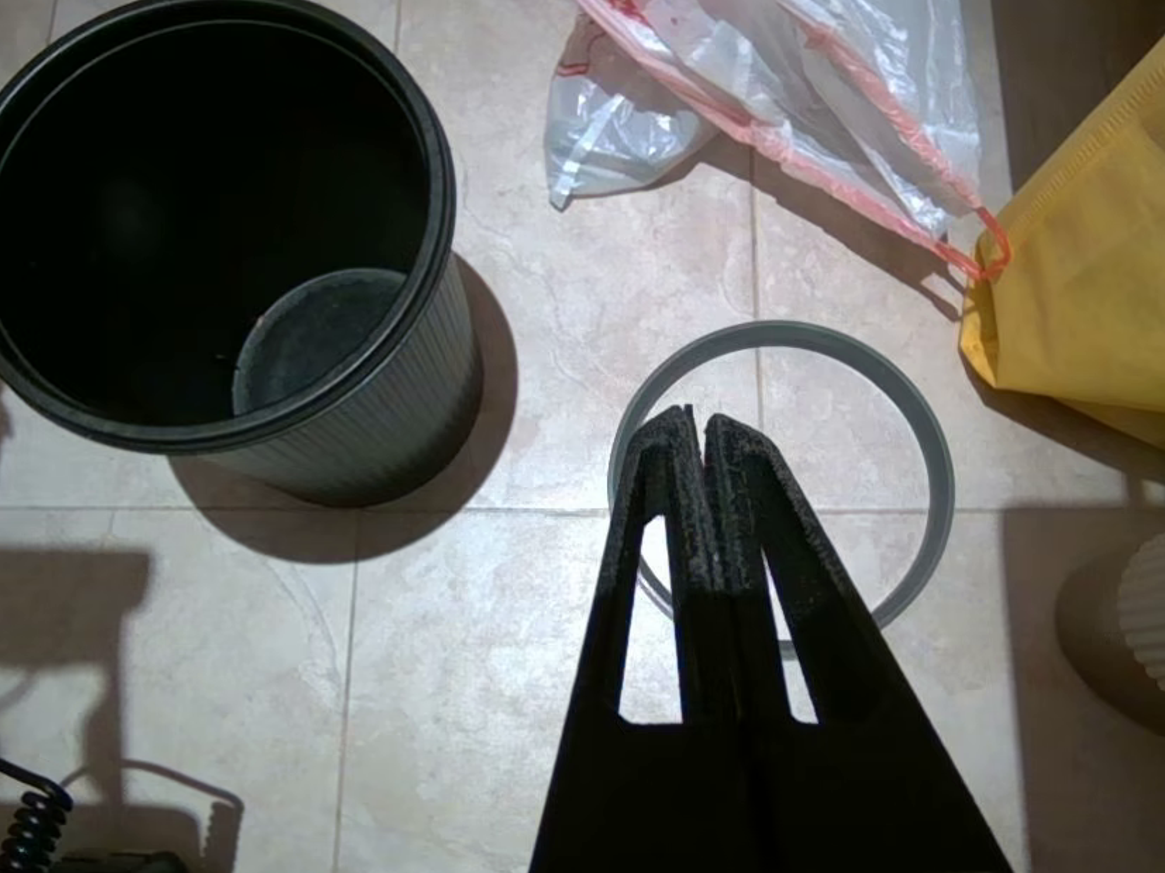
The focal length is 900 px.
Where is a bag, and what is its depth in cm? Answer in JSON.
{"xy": [810, 55], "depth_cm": 58.9}
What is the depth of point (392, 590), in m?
0.658
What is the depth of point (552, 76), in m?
0.757
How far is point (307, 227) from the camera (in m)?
0.650
